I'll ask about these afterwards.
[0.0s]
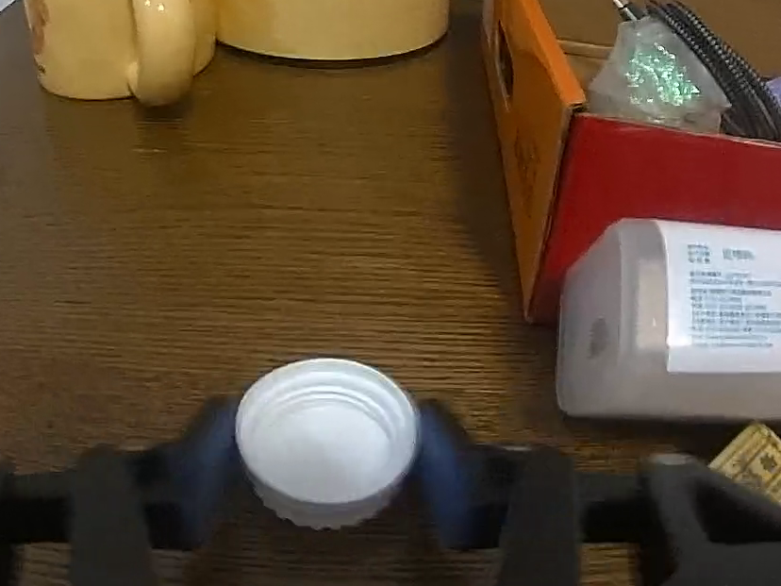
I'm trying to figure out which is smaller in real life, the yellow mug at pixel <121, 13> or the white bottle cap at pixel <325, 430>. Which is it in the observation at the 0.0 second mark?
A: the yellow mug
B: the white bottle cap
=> B: the white bottle cap
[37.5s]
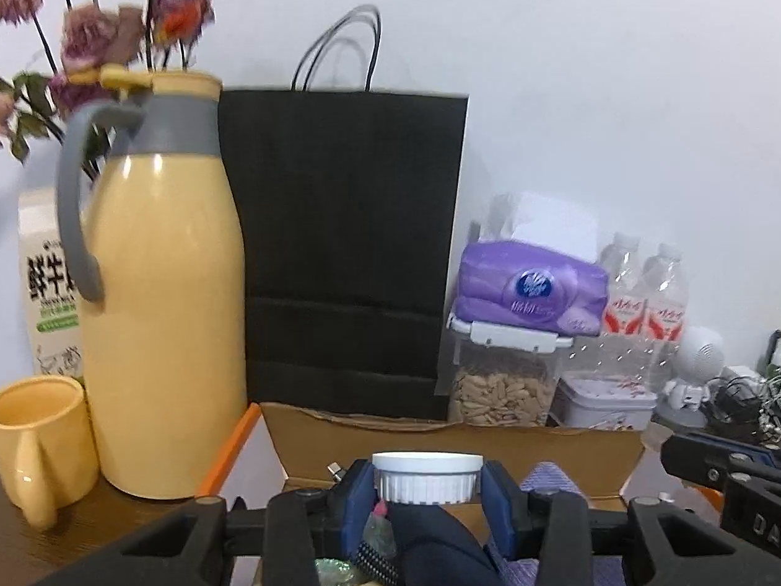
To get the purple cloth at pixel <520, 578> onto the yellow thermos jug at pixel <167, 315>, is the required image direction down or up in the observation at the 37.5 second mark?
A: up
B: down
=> A: up
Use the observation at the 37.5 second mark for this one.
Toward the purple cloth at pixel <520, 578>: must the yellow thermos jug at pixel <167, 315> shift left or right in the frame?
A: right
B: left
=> A: right
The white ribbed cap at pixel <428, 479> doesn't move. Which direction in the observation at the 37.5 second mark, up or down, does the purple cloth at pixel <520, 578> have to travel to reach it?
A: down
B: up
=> B: up
